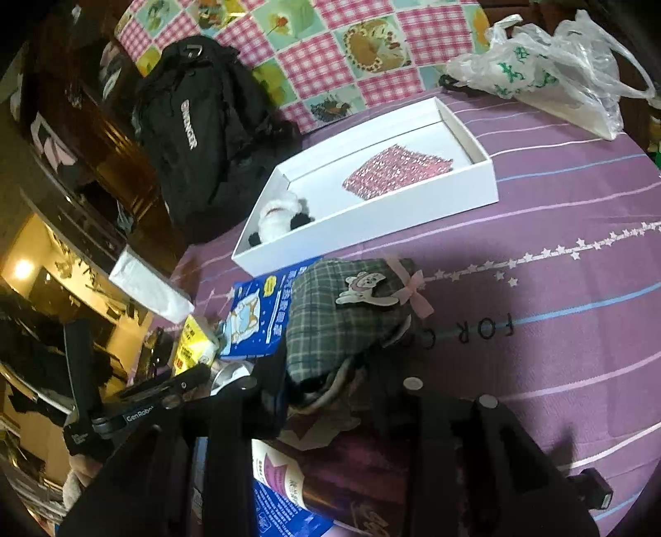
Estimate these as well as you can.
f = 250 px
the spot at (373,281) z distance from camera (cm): 12.6
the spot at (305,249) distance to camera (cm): 23.6
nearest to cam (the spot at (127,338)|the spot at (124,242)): spot at (124,242)
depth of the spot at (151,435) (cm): 4.9
